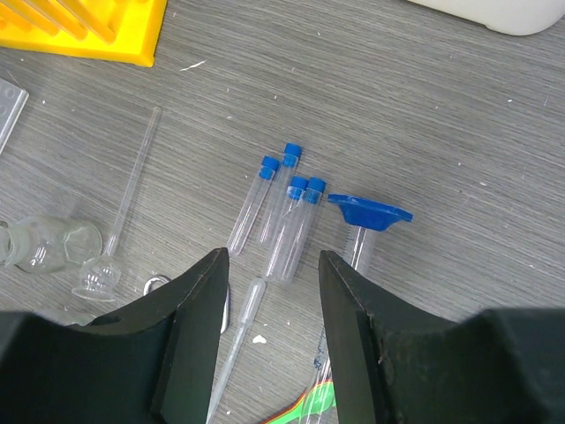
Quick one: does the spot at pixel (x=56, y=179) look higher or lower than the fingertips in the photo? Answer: The spot at pixel (x=56, y=179) is higher in the photo.
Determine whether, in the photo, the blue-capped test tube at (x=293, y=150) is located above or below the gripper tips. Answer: The blue-capped test tube at (x=293, y=150) appears above the gripper tips in the photo.
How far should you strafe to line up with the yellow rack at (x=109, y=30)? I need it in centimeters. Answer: Should be 14.7 cm left.
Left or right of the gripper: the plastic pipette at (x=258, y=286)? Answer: Left, no doubt.
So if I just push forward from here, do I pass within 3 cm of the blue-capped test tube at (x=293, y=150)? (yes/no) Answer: No.
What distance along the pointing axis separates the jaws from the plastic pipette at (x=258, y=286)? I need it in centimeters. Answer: Roughly 5.1 cm ahead of the tips.
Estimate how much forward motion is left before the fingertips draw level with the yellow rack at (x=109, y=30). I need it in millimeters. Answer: Approximately 238 mm.
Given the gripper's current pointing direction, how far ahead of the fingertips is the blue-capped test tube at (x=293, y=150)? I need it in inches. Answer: Roughly 5.2 in ahead of the tips.
